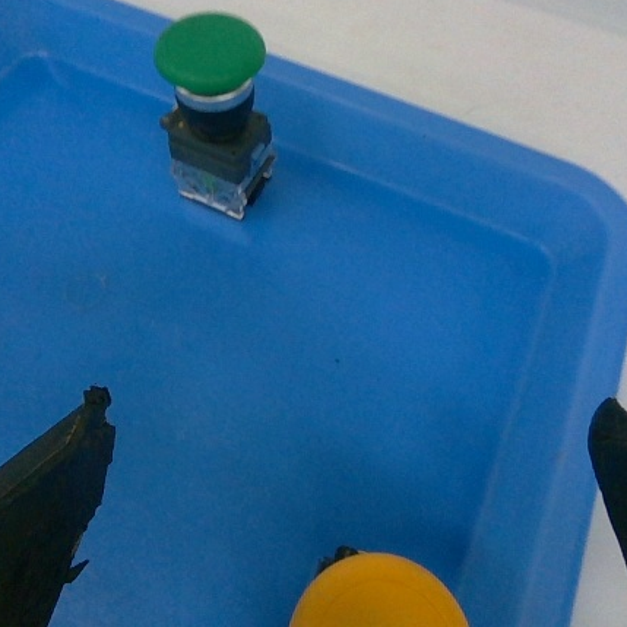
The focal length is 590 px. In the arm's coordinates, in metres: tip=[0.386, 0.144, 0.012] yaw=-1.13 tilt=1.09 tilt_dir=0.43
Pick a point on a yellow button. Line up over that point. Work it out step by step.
Yellow button: pixel (379, 591)
Where the gripper would land: (318, 536)
Gap right in the image ≈ 0.008 m
Gap up in the image ≈ -0.023 m
Image right, in the arm's axes = (cos(yaw), sin(yaw)) = (cos(-1.13), sin(-1.13)) = (0.427, -0.904)
Image up, in the arm's axes = (-sin(yaw), cos(yaw)) = (0.904, 0.427)
Move = gap right * image right + gap up * image up = 0.008 * (0.427, -0.904) + (-0.023) * (0.904, 0.427) = (-0.017, -0.017) m
Target = tip + move = (0.386, 0.144) + (-0.017, -0.017) = (0.369, 0.127) m
Length of the move = sqrt((-0.017)^2 + (-0.017)^2) = 0.024 m
Lined up before moving (within 0.02 m)? 0.024 >= 0.02, so no
